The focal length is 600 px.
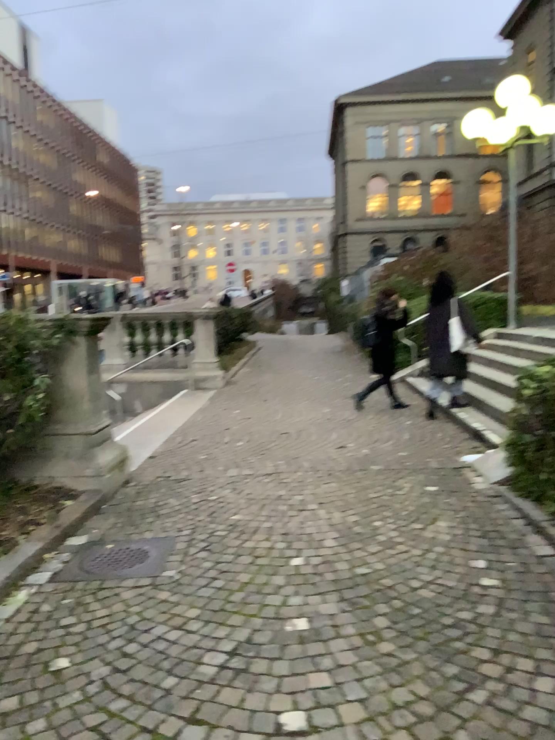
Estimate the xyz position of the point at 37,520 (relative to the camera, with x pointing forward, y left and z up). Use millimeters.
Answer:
(4203, 1660, -1102)

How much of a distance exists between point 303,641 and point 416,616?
547 millimetres

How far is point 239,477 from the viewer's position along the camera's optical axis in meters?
4.98

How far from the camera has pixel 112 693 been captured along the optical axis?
2.28 metres

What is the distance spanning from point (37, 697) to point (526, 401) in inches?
144

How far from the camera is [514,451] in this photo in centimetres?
438

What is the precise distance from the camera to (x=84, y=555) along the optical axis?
362 centimetres

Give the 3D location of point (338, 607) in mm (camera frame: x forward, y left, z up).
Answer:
(2873, -294, -1165)

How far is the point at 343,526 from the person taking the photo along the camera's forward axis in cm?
392

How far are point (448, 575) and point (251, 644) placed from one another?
3.74ft

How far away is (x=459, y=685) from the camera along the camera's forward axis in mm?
2229

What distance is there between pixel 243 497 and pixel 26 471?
174 cm

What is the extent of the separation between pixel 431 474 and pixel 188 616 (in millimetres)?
2722

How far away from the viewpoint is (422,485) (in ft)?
15.4

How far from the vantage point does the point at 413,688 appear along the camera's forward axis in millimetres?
2213

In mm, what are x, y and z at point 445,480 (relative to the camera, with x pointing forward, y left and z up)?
(4805, -1342, -938)

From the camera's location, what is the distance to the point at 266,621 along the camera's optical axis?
2.78m
